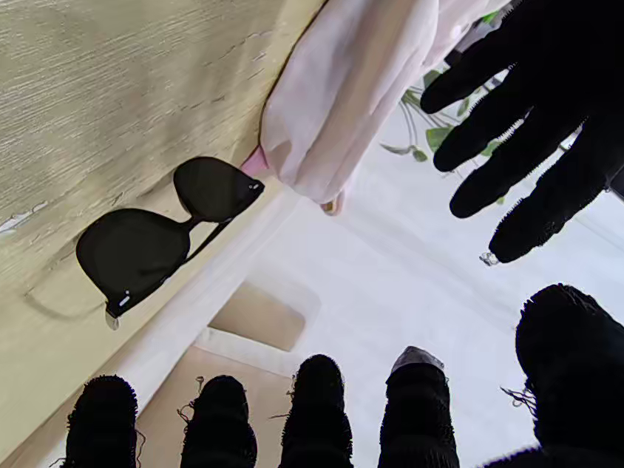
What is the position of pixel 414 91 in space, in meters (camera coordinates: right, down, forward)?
(0.267, -0.373, 1.070)

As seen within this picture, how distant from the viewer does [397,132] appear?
1.015 meters

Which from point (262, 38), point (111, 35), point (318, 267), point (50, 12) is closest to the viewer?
point (50, 12)

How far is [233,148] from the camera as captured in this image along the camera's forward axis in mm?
355

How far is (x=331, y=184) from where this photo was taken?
370 mm

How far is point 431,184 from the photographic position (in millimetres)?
928

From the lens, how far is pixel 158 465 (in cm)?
46.2

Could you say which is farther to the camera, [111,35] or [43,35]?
[111,35]

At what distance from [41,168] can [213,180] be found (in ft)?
0.435

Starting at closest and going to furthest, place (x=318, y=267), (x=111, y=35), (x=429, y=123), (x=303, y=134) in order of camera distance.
(x=111, y=35)
(x=303, y=134)
(x=318, y=267)
(x=429, y=123)

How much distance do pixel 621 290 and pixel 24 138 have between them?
3.701ft

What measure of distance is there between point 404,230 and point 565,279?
388 millimetres

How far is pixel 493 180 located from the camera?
217 millimetres

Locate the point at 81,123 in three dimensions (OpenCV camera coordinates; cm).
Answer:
(-9.9, -4.8, 17.1)

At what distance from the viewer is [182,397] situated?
0.506 metres

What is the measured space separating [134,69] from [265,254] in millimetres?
493

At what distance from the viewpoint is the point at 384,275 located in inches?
27.66

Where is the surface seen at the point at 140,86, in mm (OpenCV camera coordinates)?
(-81, -69, 188)

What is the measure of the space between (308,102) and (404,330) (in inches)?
17.12

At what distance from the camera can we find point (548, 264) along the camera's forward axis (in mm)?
883

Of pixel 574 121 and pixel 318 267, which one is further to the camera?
pixel 318 267

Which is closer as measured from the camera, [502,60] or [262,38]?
[502,60]
